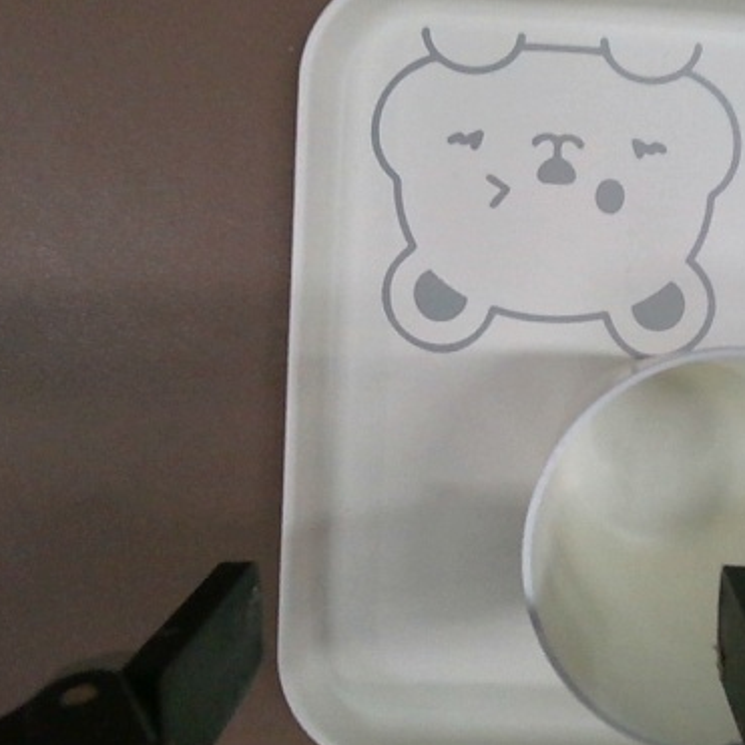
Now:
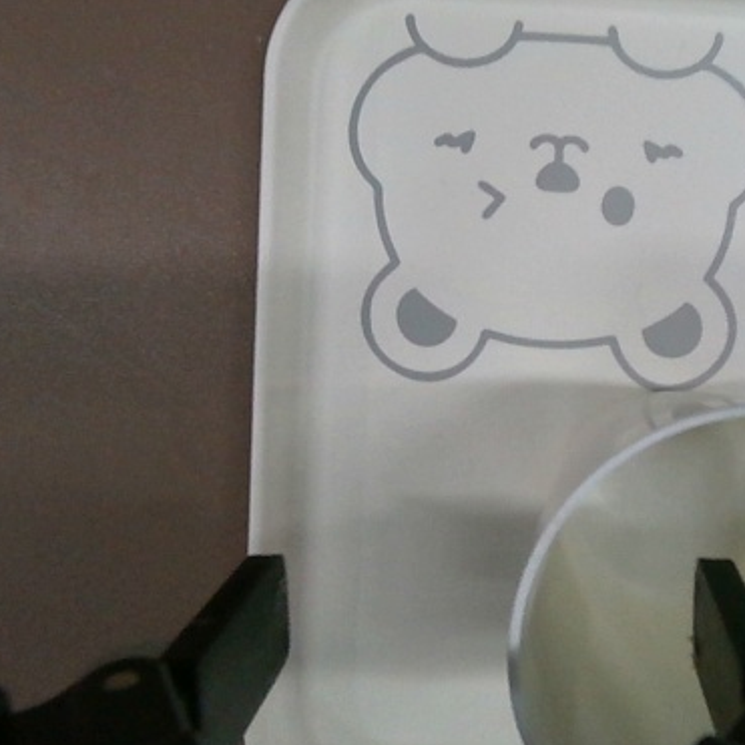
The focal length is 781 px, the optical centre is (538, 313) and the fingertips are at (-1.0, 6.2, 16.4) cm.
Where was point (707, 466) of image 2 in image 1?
[689, 426]
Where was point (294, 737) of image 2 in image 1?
[323, 677]
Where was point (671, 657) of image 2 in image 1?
[666, 597]
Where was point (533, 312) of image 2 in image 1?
[534, 290]
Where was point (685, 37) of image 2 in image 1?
[669, 47]
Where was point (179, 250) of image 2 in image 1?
[219, 236]
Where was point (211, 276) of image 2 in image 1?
[248, 261]
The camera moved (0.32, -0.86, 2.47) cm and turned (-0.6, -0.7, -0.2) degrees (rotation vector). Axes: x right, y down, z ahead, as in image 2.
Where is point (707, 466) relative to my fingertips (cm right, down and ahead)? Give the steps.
Same point in image 1: (689, 426)
Lens distortion: small
Corrected for the turn = (689, 426) rotated by (0.6, 0.7, 0.2) degrees = (698, 418)
Parallax in y = 418 - 466 = -48 px
Pixels from centre = 418 - 313 = 105 px
Depth = (focal length * move down - pixels from centre * move ahead) / parallax = (781 * (-0.86) - 105 * 2.47) / (-48) = (-671.66 - 259.35) / (-48) = -931.01 / (-48) = 19.4 cm
Right of the camera = (x - centre x) * depth / focal length = (707 - 538) * 19.4 / 781 = 4.2 cm
Down from the camera = (y - centre y) * depth / focal length = (466 - 313) * 19.4 / 781 = 3.8 cm
From the fingertips = (right, down, depth) - fingertips = (4.2, 3.8, 19.4) - (-1.0, 6.2, 16.4) = (5.2, -2.4, 3.0) cm
Between the fingers? no
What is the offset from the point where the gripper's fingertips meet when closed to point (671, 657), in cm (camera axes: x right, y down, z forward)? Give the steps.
Same point in image 1: (666, 597)
Lens distortion: small
Corrected for the turn = (666, 597) rotated by (0.6, 0.7, 0.2) degrees = (674, 589)
Parallax in y = 589 - 657 = -68 px
Pixels from centre = 589 - 313 = 276 px
Depth = (focal length * move down - pixels from centre * move ahead) / parallax = (781 * (-0.86) - 276 * 2.47) / (-68) = (-671.66 - 681.72) / (-68) = -1353.38 / (-68) = 19.9 cm
Right of the camera = (x - centre x) * depth / focal length = (671 - 538) * 19.9 / 781 = 3.4 cm
Down from the camera = (y - centre y) * depth / focal length = (657 - 313) * 19.9 / 781 = 8.8 cm
From the fingertips = (right, down, depth) - fingertips = (3.4, 8.8, 19.9) - (-1.0, 6.2, 16.4) = (4.4, 2.6, 3.5) cm
Between the fingers? no
